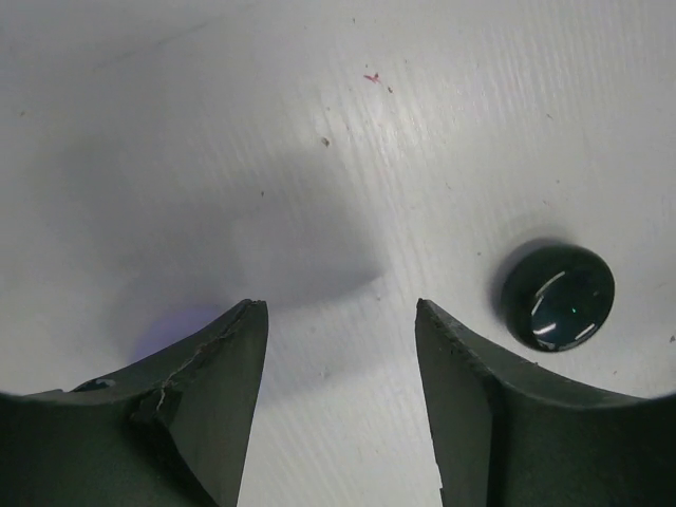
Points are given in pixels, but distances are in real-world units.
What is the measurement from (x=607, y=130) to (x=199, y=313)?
18.2 cm

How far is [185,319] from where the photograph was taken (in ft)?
0.522

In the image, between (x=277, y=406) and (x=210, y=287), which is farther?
(x=277, y=406)

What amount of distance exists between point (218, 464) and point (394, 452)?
0.129 m

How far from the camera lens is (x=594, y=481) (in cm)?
4.7

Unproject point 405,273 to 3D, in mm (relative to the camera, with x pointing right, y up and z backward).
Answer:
(28, -6, -172)

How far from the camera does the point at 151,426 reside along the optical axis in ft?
0.208

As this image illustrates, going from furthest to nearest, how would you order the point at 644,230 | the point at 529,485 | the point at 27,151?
the point at 644,230
the point at 27,151
the point at 529,485

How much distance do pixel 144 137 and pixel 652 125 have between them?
0.660 feet

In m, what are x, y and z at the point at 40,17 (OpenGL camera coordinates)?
(-0.088, 0.071, -0.121)

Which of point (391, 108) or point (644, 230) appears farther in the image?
point (644, 230)

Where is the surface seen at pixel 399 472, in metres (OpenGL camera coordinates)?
(0.031, -0.108, -0.207)

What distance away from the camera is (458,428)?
0.089 metres

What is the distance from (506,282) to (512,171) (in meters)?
0.047

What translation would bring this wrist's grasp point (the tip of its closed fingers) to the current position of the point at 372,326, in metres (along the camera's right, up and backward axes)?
(0.014, -0.011, -0.027)

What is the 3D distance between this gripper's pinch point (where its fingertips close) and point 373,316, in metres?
0.030

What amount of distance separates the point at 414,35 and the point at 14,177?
14.2 centimetres

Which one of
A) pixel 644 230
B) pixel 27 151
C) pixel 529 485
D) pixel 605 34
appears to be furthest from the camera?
pixel 644 230

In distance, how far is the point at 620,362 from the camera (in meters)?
0.214

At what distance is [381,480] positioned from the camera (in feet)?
0.677

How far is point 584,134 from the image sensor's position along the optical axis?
168mm

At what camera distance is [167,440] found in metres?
0.069

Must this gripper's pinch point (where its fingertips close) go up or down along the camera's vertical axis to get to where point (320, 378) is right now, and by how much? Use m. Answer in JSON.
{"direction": "down", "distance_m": 0.035}

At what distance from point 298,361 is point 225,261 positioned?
53mm

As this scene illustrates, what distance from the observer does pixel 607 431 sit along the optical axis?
0.044m

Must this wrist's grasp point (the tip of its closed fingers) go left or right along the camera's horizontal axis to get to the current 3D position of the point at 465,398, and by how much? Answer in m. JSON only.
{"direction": "right", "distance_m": 0.026}
